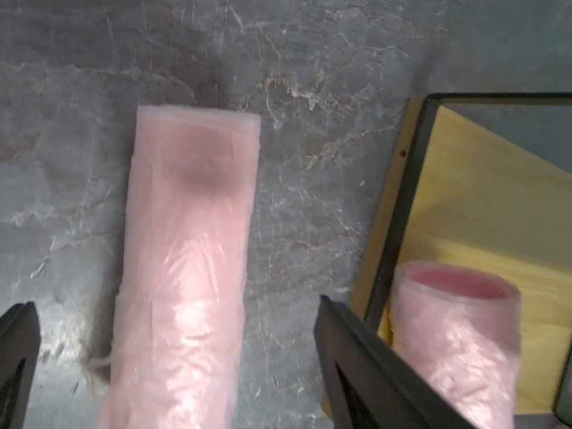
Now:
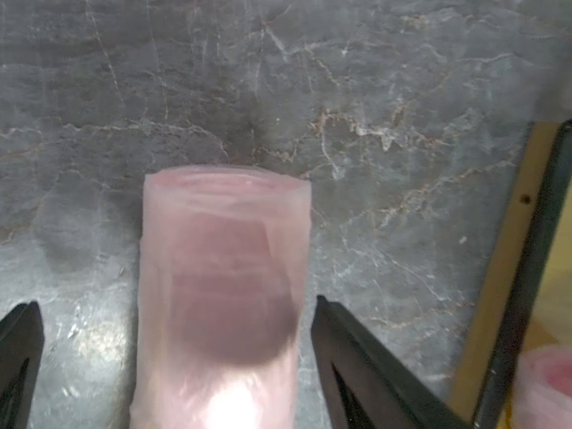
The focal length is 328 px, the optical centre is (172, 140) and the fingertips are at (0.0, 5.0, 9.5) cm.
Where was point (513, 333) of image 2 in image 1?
[392, 251]
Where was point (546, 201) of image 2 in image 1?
[414, 153]
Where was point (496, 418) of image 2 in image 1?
[380, 315]
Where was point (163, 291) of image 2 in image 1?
[153, 184]
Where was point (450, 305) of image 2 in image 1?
[352, 233]
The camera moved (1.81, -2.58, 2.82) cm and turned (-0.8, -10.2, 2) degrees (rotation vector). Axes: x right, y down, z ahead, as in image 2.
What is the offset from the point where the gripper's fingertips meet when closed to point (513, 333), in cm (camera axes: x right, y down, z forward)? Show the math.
Match in image 1: (392, 251)
Lens distortion: small
Without the rotation = (392, 251) rotated by (0.8, 10.2, -2) degrees = (492, 253)
Shift in y = 253 - 333 = -80 px
Pixels from centre = 253 - 140 = 113 px
Depth = (focal length * move down - pixels from centre * move ahead) / shift = (328 * (-2.58) - 113 * 2.82) / (-80) = (-846.24 - 318.66) / (-80) = -1164.9 / (-80) = 14.6 cm
Right of the camera ≈ 15.3 cm
Down from the camera ≈ 8.1 cm
From the fingertips = (right, down, depth) - fingertips = (15.3, 8.1, 14.6) - (0.0, 5.0, 9.5) = (15.3, 3.1, 5.1) cm
Between the fingers? no
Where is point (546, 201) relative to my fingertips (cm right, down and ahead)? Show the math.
Match in image 1: (414, 153)
Lens distortion: small
Without the rotation = (414, 153) rotated by (0.8, 10.2, -2) degrees = (519, 139)
Shift in y = 139 - 201 = -62 px
Pixels from centre = 139 - 140 = -1 px
Depth = (focal length * move down - pixels from centre * move ahead) / shift = (328 * (-2.58) - (-1) * 2.82) / (-62) = (-846.24 - (-2.82)) / (-62) = -843.42 / (-62) = 13.6 cm
Right of the camera ≈ 15.6 cm
Down from the camera ≈ 2.4 cm
From the fingertips = (right, down, depth) - fingertips = (15.6, 2.4, 13.6) - (0.0, 5.0, 9.5) = (15.6, -2.6, 4.1) cm
Between the fingers? no
